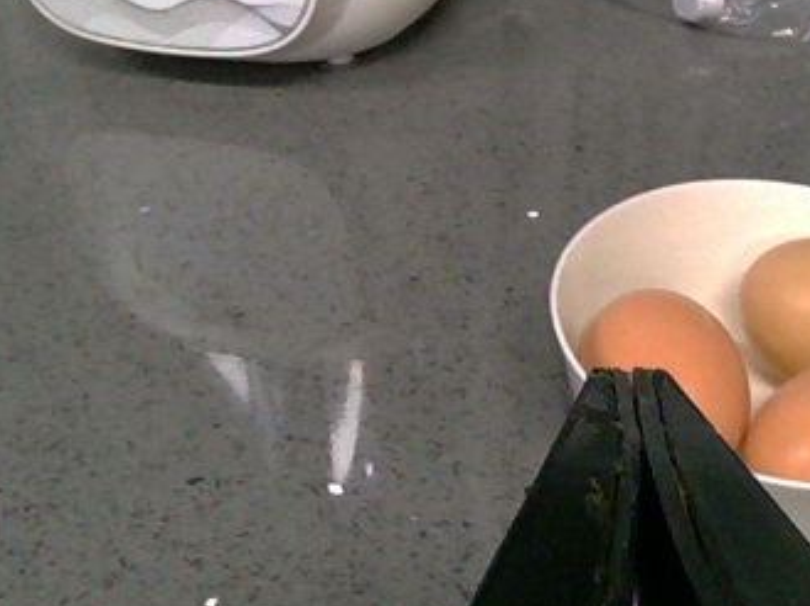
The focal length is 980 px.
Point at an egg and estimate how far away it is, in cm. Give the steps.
Location: (653, 326)
Opposite edges: (599, 313), (750, 392)
Size in the image = sqrt((750 - 599)^2 + (392 - 313)^2) = 170 px
Actual size: about 4.3 cm
Depth = focal length * actual size / size in the image = 980 * 4.3 / 170 = 24.8 cm
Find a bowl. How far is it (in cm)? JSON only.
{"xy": [690, 237], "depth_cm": 29.5}
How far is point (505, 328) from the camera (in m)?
0.309
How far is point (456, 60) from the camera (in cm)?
48.4
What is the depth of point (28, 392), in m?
0.281
